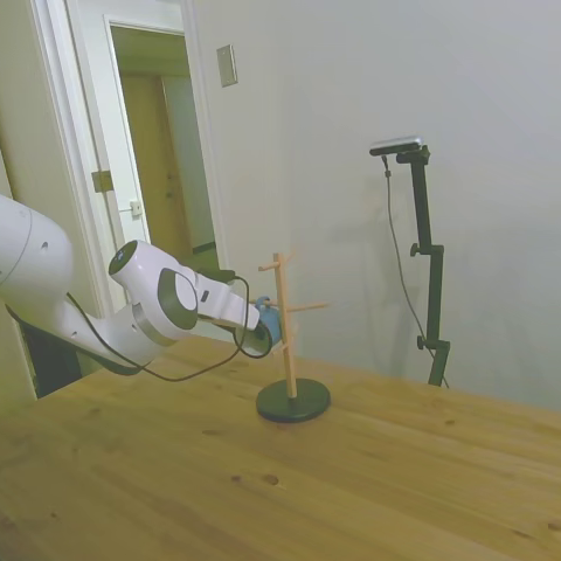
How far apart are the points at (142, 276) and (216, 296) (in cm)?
14.0
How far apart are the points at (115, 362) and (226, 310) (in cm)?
20.1
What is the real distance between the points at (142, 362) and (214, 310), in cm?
14.5
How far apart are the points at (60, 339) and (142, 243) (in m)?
0.191
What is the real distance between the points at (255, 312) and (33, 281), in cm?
39.7
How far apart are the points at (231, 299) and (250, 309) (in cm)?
4.0
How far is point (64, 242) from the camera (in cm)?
55.7
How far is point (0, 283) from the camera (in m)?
0.511
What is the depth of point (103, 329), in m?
0.717
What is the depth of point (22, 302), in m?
0.550
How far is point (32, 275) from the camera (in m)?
0.521
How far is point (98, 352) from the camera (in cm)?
70.5
